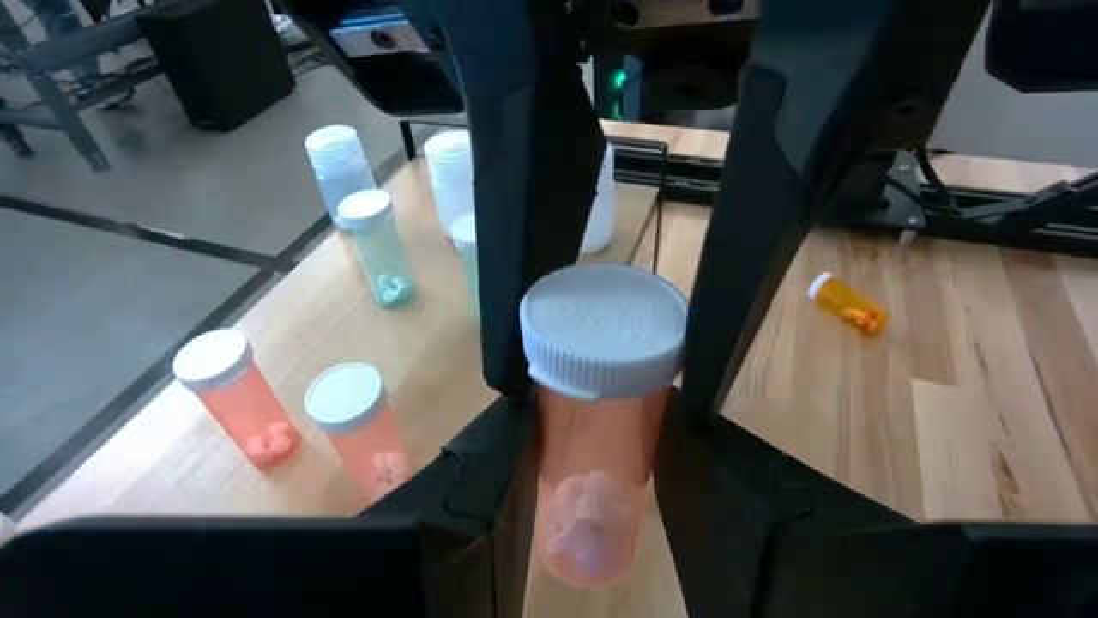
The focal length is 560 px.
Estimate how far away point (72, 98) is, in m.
2.75
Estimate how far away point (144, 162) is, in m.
2.77
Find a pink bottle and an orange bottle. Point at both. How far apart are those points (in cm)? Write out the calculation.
Pink bottle: pixel (601, 309), depth ≈ 8.9 cm
Orange bottle: pixel (832, 294), depth ≈ 48.2 cm
Offset across the image ≈ 23.7 cm
Depth offset = 48.2 - 8.9 = 39.3 cm
Straight-line distance = √(offset across the image² + depth offset²) = √(23.7² + 39.3²) = 45.9 cm
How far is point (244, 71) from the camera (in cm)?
293.9
